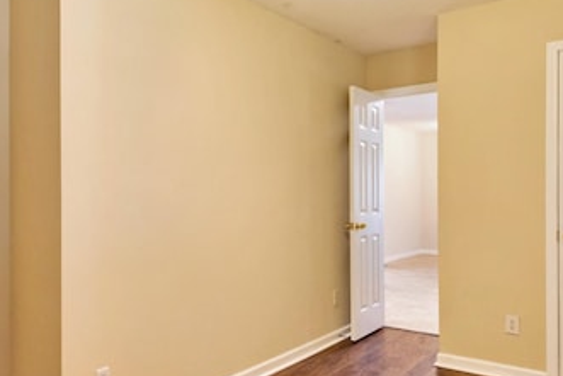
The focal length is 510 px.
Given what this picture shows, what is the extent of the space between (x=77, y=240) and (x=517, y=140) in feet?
8.95

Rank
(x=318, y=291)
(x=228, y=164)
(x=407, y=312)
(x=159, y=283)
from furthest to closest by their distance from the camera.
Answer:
(x=407, y=312)
(x=318, y=291)
(x=228, y=164)
(x=159, y=283)

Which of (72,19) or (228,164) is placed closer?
(72,19)

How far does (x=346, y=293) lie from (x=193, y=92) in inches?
89.3

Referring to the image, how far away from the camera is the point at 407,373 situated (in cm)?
344

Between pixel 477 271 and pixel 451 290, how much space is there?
8.3 inches

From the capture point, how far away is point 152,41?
103 inches

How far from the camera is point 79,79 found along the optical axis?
222 cm

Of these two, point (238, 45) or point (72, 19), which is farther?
point (238, 45)

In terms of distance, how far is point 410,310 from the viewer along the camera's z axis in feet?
17.6

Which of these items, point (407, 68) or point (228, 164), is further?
point (407, 68)

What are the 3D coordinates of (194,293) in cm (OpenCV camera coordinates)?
(-50, 60, 284)

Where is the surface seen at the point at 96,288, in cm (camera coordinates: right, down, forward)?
(-87, 47, 228)

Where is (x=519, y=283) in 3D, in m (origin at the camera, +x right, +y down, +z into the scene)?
(1.48, 0.61, 3.41)

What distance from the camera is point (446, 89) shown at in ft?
12.0

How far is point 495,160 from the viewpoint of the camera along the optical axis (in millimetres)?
3496

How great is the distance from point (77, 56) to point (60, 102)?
23cm

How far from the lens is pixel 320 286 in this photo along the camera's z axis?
3.97 meters

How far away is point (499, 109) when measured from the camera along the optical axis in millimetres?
3480

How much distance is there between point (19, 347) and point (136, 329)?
1.85 ft

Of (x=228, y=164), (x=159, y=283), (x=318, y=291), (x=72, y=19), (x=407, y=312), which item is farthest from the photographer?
(x=407, y=312)

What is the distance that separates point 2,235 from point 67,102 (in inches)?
29.7

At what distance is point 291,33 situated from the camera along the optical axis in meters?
3.70
